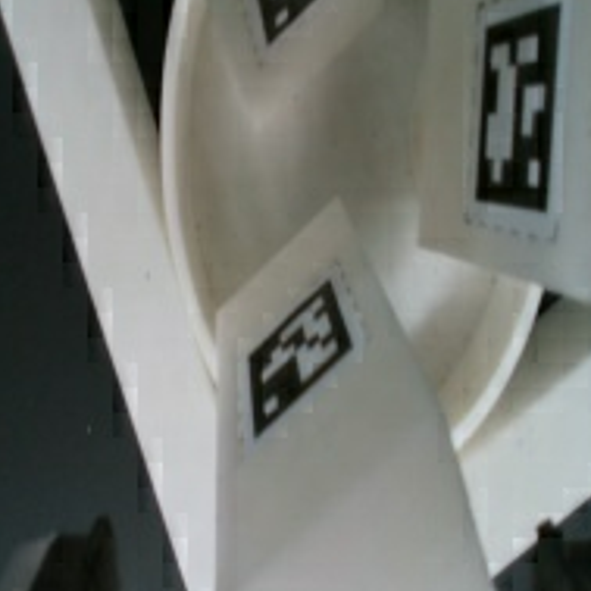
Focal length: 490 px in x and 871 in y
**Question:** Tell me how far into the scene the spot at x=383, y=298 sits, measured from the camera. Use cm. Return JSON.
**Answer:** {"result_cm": 9.0}

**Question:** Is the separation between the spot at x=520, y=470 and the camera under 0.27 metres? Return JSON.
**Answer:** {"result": true}

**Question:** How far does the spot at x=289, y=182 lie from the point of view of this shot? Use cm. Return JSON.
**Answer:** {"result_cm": 14.7}

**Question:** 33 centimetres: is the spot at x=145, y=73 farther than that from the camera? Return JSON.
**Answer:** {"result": false}

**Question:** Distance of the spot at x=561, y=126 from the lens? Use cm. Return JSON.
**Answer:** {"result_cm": 8.5}

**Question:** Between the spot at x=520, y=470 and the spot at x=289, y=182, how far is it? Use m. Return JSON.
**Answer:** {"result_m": 0.078}

